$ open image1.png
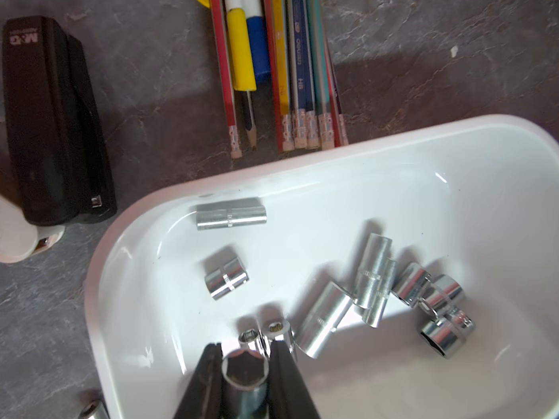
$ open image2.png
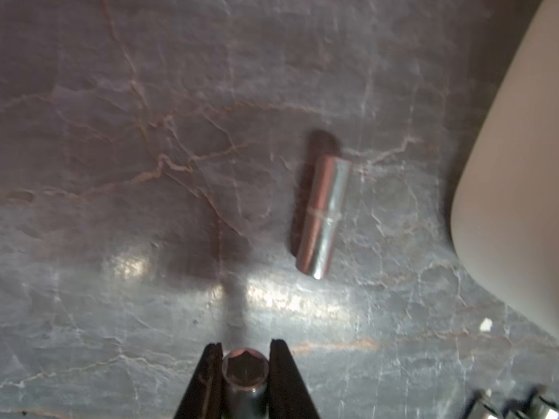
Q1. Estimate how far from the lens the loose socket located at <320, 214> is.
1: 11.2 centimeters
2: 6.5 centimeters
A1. 1

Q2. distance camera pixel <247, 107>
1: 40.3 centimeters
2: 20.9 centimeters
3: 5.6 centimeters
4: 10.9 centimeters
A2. 4

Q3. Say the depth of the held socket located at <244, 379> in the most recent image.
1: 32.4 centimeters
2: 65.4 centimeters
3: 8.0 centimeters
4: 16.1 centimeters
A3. 3

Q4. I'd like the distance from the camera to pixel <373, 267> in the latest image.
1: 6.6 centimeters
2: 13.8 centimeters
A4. 2

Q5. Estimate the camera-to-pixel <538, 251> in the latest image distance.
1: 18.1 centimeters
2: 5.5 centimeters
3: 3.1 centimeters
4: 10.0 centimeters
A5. 4

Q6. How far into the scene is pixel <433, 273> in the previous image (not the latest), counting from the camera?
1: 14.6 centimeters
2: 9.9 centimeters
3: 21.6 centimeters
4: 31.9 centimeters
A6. 3

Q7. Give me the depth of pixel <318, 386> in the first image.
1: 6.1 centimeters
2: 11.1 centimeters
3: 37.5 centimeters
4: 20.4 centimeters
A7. 4

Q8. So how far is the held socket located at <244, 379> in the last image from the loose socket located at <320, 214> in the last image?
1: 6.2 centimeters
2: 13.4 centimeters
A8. 1

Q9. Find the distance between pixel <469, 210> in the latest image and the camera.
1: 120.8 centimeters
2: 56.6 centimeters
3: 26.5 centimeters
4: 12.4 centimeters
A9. 4

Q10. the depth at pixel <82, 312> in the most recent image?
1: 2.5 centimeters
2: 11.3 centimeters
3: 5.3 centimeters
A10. 2

